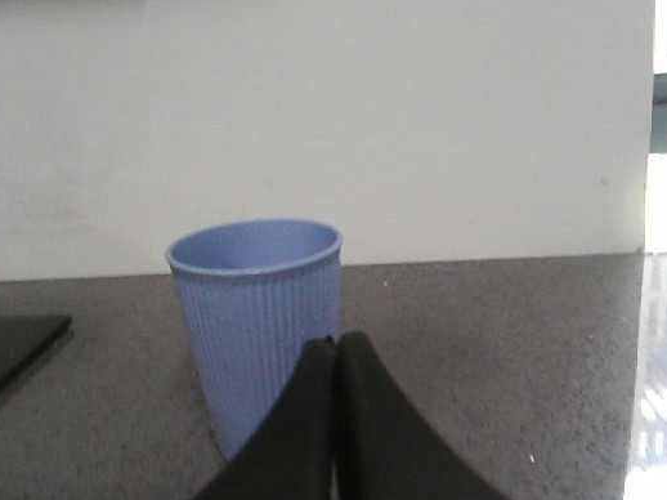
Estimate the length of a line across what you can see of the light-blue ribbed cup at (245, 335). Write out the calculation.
True span ≈ 7.0 cm
Opposite edges: (191, 350), (338, 310)
Span in the image = √((338 − 191)² + (350 − 310)²) = 152 px
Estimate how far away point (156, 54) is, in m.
0.534
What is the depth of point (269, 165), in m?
0.552
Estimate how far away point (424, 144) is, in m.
0.540
